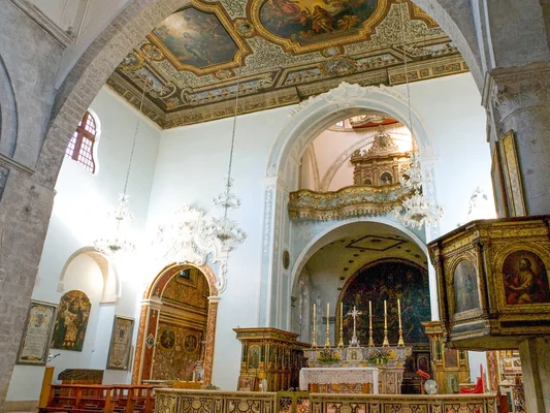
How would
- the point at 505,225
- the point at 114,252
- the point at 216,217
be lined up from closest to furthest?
the point at 505,225 → the point at 114,252 → the point at 216,217

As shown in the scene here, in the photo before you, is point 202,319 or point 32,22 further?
point 202,319

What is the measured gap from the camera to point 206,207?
1471cm

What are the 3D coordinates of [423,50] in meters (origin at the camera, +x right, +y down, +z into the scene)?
(4.18, -4.40, 13.19)

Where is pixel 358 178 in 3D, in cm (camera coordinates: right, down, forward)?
(334, -113, 1876)

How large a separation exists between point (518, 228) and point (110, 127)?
12778 mm

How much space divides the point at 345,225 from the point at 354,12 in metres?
5.95

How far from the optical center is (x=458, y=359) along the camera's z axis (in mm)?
10484

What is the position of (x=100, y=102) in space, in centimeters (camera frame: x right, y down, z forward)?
(-513, -305, 1385)

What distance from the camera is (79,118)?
8120mm

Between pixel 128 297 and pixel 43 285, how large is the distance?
121 inches

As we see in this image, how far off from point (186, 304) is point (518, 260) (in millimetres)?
14195

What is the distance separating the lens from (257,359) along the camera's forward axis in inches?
479

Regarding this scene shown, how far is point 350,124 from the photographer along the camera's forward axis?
20.4 metres

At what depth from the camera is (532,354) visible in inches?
145

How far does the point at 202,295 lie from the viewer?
711 inches

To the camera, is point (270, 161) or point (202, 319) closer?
point (270, 161)

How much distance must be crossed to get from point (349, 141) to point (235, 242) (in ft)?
28.2

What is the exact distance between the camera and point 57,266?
11651 mm

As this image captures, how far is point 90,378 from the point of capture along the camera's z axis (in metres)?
12.0

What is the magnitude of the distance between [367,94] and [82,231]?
9052mm

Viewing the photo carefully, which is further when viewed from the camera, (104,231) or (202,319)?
(202,319)

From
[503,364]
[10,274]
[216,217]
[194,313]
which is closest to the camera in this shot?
[10,274]
